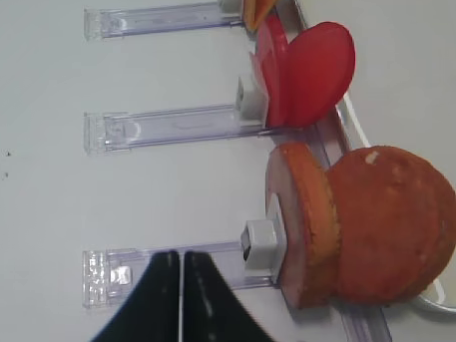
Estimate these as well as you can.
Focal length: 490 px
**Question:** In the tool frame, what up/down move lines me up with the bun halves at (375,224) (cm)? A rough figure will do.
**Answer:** Move 7 cm down.

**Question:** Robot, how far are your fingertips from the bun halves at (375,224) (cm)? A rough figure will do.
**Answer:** 20 cm, roughly.

